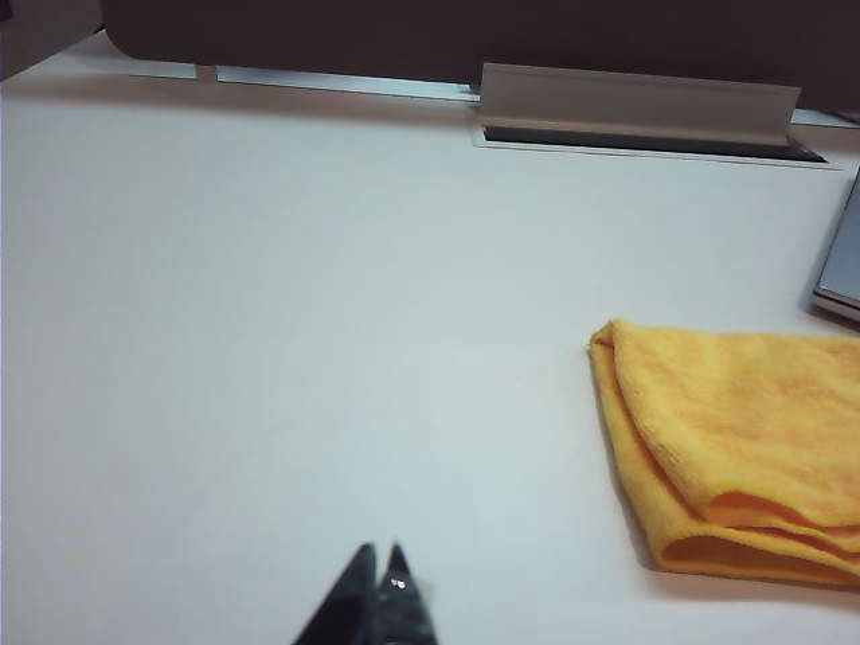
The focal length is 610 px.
Could you work out how far sideways the hand must move to line up with the yellow rag located at (735, 426)? [mm] Return JSON. Positive means right. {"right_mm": 148}
distance from camera to the yellow rag located at (735, 426)? [mm] Return JSON. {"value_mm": 293}
